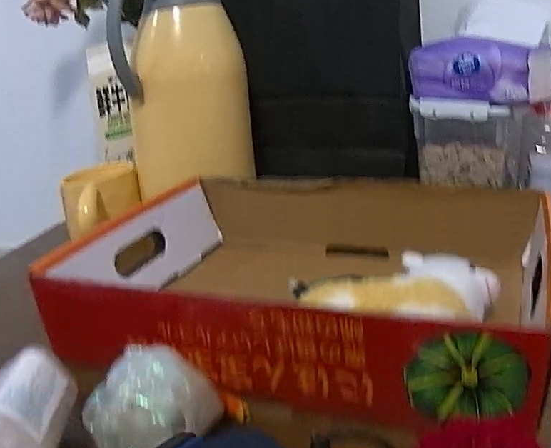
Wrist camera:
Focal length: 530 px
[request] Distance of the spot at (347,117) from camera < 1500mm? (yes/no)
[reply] yes
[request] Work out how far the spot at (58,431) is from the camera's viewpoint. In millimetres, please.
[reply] 236mm
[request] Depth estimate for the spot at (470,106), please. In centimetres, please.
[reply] 51.7cm
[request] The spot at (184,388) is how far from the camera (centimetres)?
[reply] 23.7cm
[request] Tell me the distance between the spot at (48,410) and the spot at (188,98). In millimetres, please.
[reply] 385mm
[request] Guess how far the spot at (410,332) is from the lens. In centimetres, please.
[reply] 22.4cm
